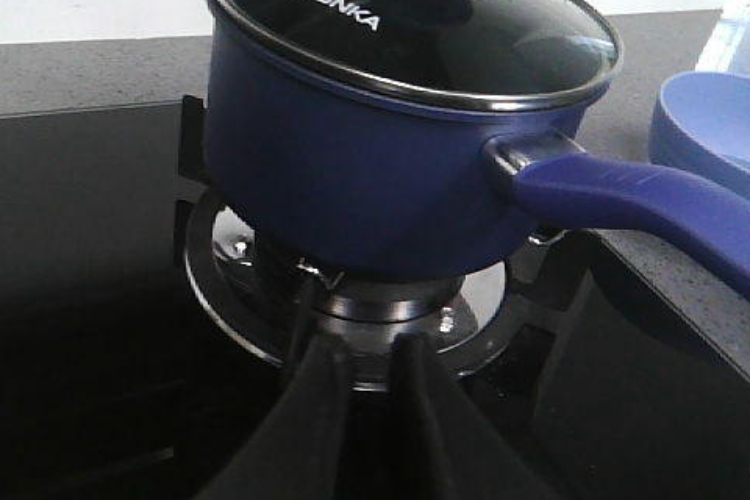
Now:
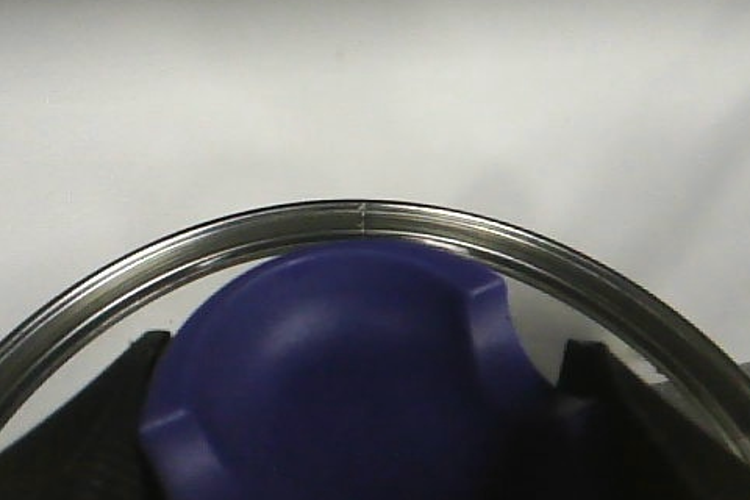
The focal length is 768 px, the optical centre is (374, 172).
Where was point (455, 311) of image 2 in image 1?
moved
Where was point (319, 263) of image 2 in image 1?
moved
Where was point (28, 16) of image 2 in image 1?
out of view
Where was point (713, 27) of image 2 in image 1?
out of view
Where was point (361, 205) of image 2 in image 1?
out of view
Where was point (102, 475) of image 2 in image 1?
on the gripper
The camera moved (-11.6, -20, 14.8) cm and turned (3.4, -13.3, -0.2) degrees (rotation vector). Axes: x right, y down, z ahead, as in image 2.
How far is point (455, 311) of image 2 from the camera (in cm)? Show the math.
Same point in image 1: it moved, so can't triangulate
Depth by eye ≈ 10.2 cm
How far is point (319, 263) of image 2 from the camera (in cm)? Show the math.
Same point in image 1: it moved, so can't triangulate
Depth by eye ≈ 10.8 cm
